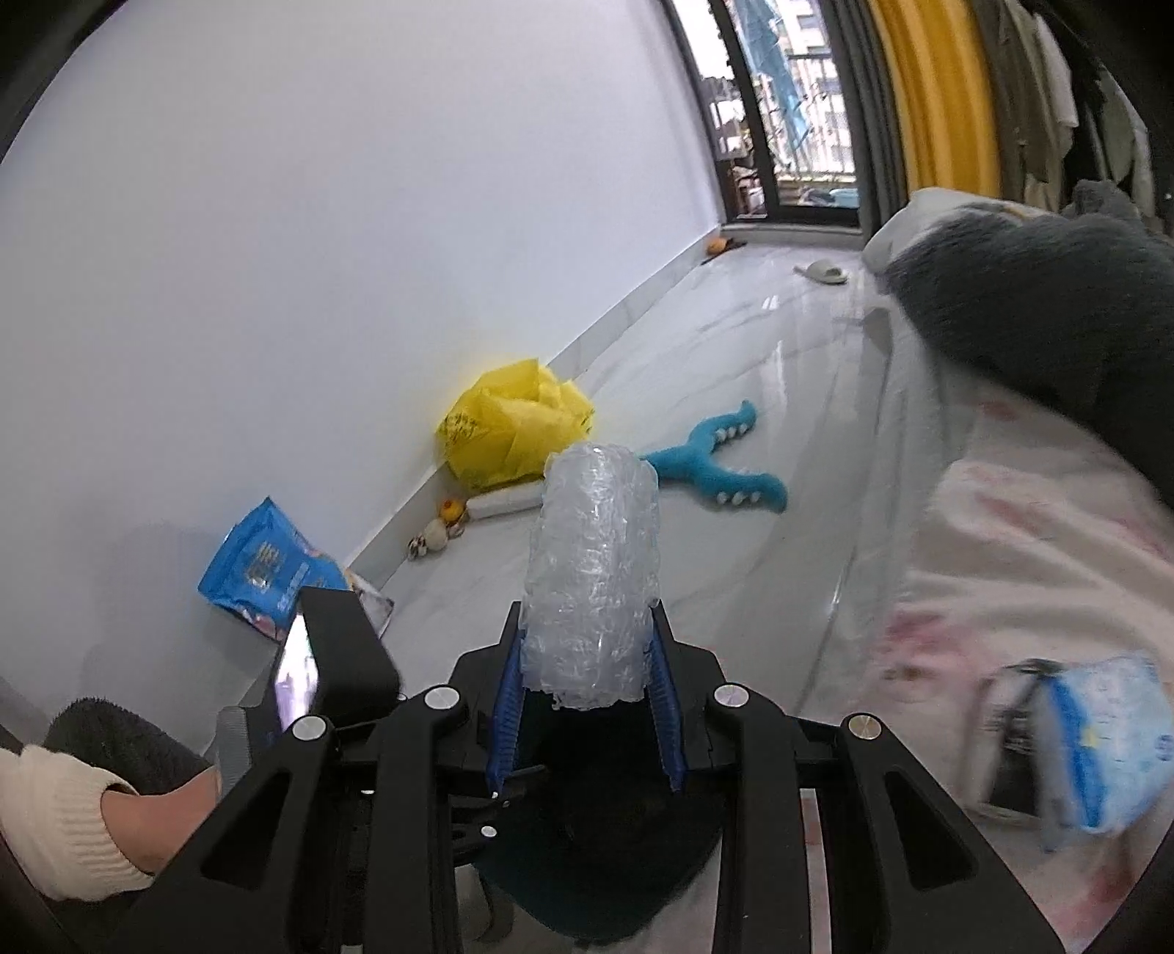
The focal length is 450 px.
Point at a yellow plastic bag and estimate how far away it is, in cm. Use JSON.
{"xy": [499, 435], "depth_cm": 87.7}
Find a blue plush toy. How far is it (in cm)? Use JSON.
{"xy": [687, 461], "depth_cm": 81.4}
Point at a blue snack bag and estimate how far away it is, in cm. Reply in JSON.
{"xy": [258, 571], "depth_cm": 60.7}
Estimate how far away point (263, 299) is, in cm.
57.2
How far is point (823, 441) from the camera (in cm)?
80.0
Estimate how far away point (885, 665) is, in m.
0.15
